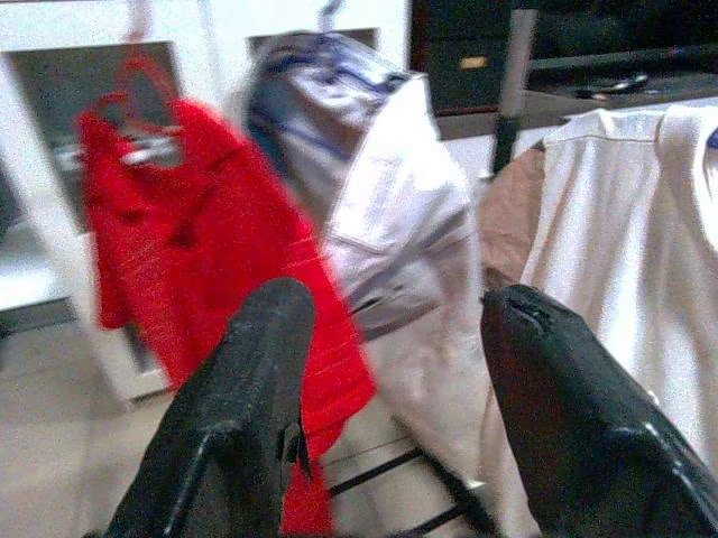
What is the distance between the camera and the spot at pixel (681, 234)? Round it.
approximately 30 centimeters
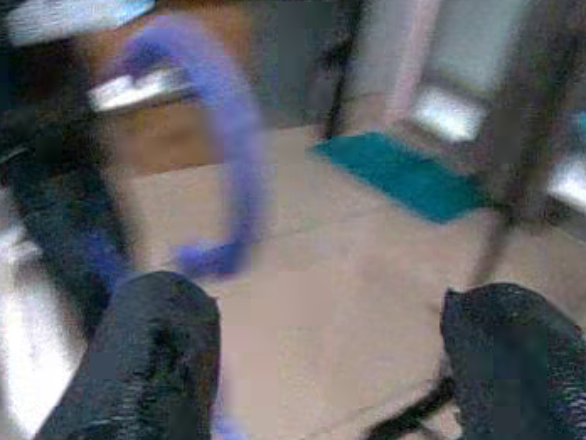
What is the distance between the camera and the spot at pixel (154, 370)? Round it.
approximately 7 centimeters
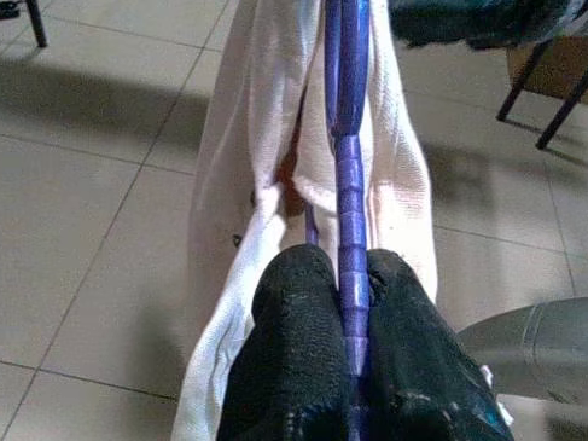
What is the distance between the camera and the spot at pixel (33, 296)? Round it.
approximately 94 centimeters
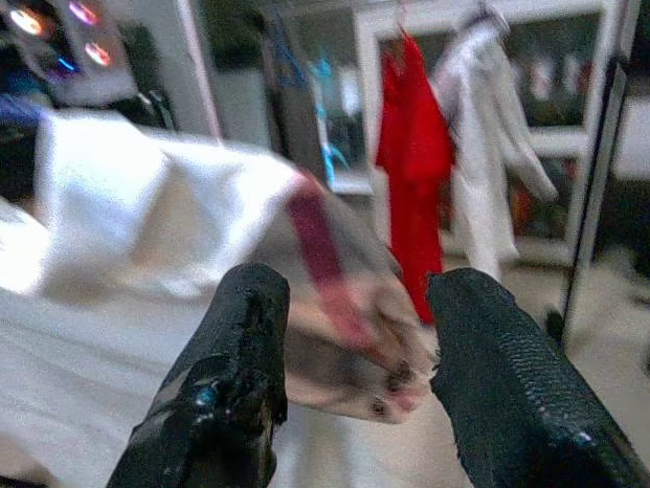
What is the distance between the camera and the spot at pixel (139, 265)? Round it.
approximately 19 centimeters
